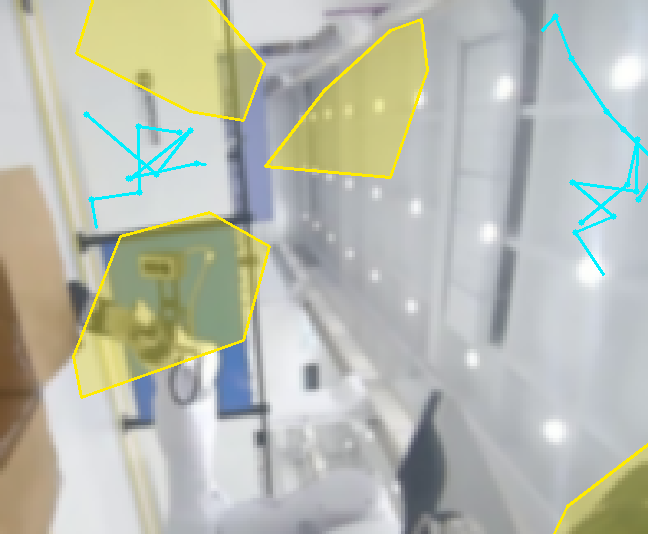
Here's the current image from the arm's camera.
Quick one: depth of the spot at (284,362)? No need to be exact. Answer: Around 7.8 metres.
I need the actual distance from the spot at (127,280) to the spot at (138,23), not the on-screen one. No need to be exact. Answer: About 1.4 metres apart.
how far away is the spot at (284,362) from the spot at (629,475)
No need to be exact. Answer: Just about 7.5 metres.
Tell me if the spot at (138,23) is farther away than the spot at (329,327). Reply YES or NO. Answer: NO
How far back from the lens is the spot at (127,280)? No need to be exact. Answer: The camera is 3.1 metres from the spot at (127,280).
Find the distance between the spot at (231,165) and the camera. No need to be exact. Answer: 3.0 metres from the camera.
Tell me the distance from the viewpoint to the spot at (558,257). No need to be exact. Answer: It's 5.8 metres away.
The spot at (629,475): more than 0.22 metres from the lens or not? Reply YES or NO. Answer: YES
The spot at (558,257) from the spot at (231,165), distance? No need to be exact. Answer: ~4.1 metres
